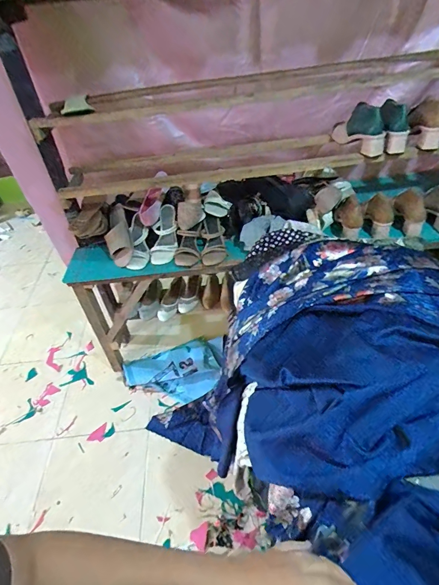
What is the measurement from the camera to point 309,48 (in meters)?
0.992

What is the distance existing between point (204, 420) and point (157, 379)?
0.280 meters

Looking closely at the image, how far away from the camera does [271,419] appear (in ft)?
2.098

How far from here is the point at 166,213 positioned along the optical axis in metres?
1.143

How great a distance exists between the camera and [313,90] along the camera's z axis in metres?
1.054

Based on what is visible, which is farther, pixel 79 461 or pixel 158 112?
pixel 79 461

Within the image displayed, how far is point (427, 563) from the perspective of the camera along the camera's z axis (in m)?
0.487

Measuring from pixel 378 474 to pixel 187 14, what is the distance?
1.075 m

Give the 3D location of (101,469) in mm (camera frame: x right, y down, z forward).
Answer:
(-448, 673, 1239)

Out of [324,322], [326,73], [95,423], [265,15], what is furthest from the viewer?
[95,423]

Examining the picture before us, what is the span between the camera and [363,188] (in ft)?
4.464

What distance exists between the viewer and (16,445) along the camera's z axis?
1322 millimetres

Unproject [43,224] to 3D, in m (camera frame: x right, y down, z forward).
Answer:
(-1.334, -0.514, 2.472)

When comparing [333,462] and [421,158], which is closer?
[333,462]

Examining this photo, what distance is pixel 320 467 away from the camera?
55.7cm

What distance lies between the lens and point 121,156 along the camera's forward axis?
113.0 centimetres

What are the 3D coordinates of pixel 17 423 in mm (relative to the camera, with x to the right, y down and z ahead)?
(-848, 553, 1372)

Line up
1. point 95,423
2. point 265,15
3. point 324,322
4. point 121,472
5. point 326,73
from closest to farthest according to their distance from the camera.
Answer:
point 324,322 < point 265,15 < point 326,73 < point 121,472 < point 95,423

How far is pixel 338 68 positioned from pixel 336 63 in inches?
0.61

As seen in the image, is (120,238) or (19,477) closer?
(120,238)

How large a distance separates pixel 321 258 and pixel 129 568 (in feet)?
2.714

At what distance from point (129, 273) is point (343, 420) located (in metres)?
0.808

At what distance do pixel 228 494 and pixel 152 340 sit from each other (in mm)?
820
